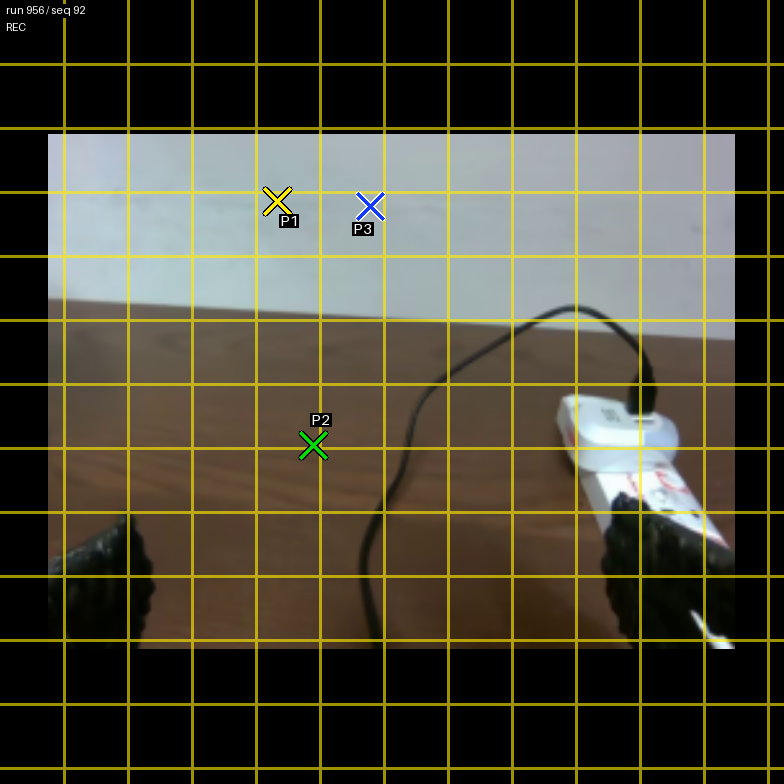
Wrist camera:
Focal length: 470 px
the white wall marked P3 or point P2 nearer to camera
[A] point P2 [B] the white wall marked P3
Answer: A
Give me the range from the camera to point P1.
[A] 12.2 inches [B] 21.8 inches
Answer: B
